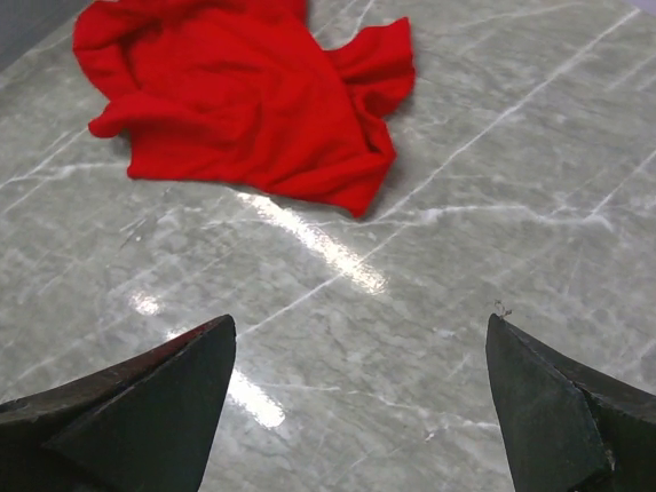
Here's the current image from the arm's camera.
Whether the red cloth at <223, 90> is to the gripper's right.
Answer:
No
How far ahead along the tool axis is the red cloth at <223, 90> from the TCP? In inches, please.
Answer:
12.3
